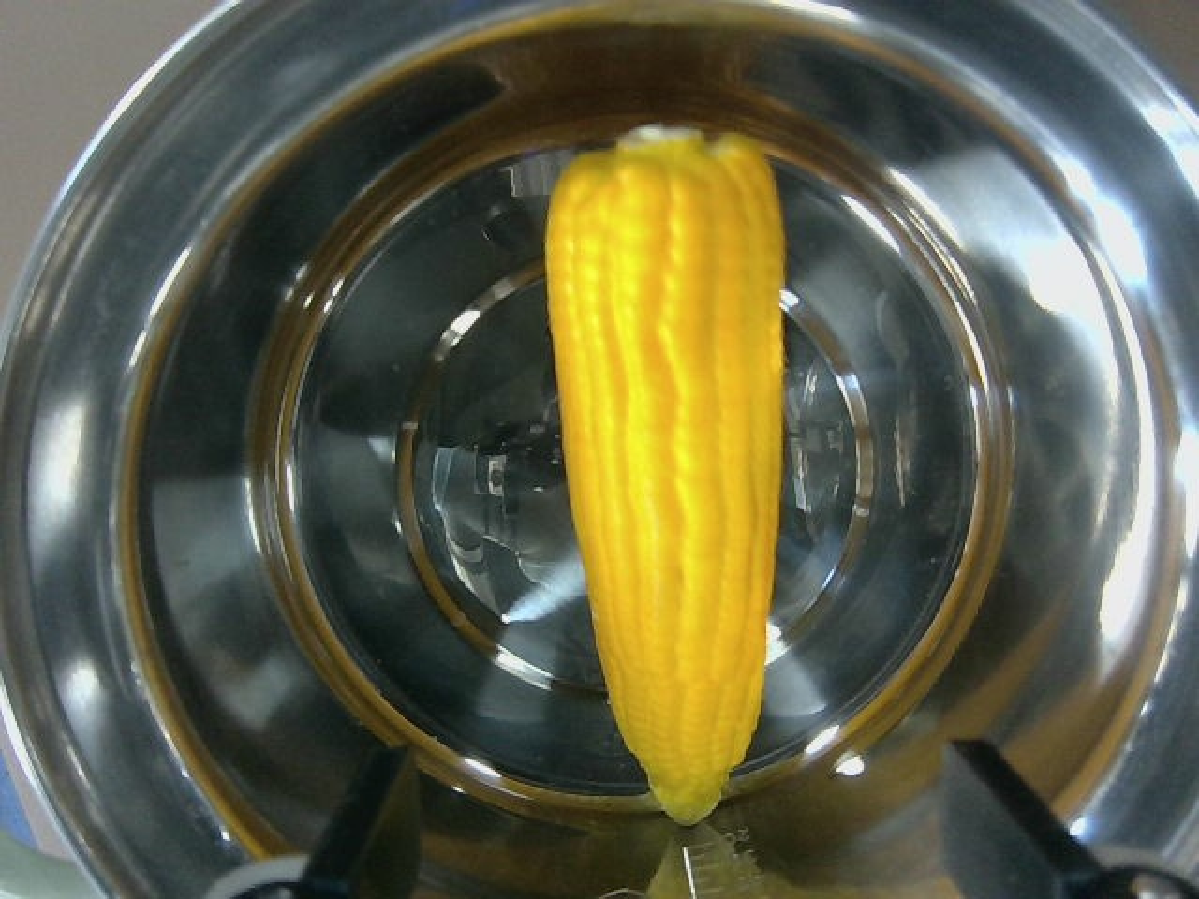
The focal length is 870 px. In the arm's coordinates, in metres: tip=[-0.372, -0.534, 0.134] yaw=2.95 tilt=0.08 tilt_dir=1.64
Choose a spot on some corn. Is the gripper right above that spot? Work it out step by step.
Corn: pixel (664, 242)
Going straight down, the gripper lands at: (655, 673)
Error right in the image ~ 0.001 m
Error up in the image ~ 0.096 m
Image right, in the arm's axes = (cos(yaw), sin(yaw)) = (cos(2.95), sin(2.95)) = (-0.982, 0.190)
Image up, in the arm's axes = (-sin(yaw), cos(yaw)) = (-0.190, -0.982)
Move = error right * image right + error up * image up = 0.001 * (-0.982, 0.190) + 0.096 * (-0.190, -0.982) = (-0.019, -0.094) m
Target = tip + move = (-0.372, -0.534) + (-0.019, -0.094) = (-0.391, -0.628) m
Distance to move = sqrt((-0.019)**2 + (-0.094)**2) = 0.096 m
Lined up (within 0.02 m)? 0.096 >= 0.02, so no
